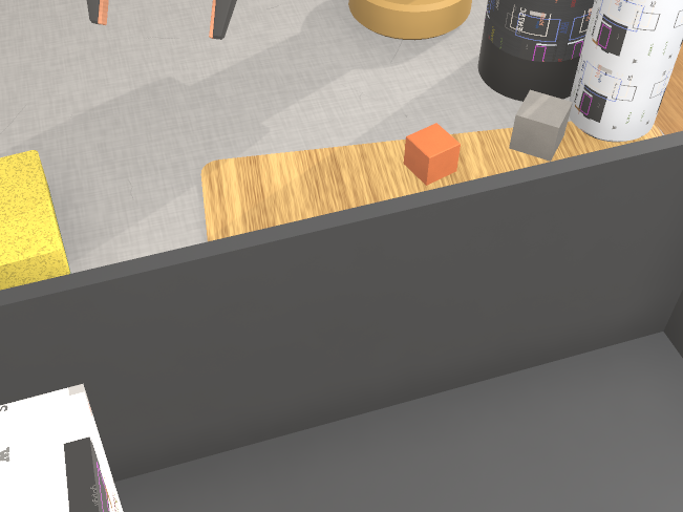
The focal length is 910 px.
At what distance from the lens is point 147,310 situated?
411 millimetres

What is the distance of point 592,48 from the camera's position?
662 mm

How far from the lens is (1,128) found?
0.715m

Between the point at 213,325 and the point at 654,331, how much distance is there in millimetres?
295

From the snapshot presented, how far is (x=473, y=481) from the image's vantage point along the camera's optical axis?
514mm

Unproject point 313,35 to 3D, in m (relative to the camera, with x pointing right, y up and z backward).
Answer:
(-0.025, 0.194, -0.801)

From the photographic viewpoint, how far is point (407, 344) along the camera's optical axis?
0.502 meters

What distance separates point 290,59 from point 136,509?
42.1 cm

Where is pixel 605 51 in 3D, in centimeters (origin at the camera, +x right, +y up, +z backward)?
(18.5, 14.3, -65.1)

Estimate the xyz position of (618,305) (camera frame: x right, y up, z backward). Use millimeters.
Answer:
(162, -29, -544)

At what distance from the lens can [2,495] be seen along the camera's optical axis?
11.42 inches

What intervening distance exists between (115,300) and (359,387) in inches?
6.72

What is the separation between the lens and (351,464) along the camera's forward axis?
51.9cm

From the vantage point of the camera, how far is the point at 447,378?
542 millimetres

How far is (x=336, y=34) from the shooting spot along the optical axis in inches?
31.59
